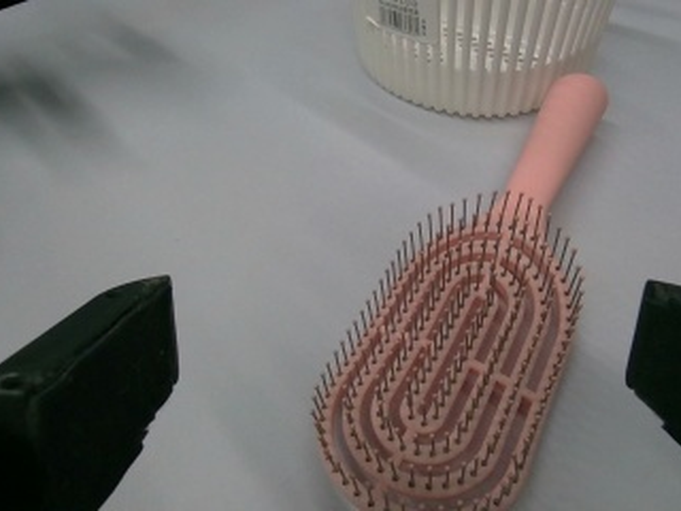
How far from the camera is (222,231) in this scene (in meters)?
0.235

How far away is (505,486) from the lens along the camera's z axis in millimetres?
137

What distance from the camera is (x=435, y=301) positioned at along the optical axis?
7.09 inches

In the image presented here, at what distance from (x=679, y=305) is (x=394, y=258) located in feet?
0.451

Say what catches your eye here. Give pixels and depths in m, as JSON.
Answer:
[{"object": "hairbrush", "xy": [458, 341], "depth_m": 0.168}, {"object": "basket wall", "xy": [484, 50], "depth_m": 0.226}]

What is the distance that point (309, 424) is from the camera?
16.8 cm

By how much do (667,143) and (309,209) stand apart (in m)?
0.185

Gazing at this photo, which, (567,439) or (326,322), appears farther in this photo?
(326,322)

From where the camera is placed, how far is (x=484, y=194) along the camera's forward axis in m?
0.224

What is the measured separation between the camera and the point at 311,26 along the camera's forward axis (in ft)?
1.180

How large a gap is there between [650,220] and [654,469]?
10.9 cm

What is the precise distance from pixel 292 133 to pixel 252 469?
188 mm

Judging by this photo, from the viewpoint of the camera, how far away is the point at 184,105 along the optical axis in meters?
0.315

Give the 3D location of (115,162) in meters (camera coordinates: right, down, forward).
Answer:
(-0.137, -0.057, 0.286)

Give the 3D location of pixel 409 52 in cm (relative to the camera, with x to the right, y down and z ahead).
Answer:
(3.7, -10.9, 24.6)

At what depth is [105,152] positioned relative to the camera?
0.293m

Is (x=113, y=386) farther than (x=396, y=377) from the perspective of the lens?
No

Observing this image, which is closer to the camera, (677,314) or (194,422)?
(677,314)
